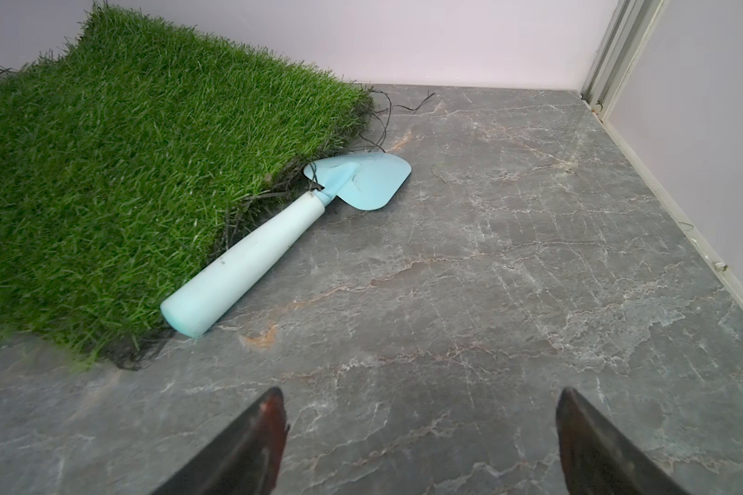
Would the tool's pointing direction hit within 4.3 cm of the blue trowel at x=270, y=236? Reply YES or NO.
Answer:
NO.
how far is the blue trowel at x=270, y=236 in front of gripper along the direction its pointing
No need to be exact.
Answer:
11 cm.
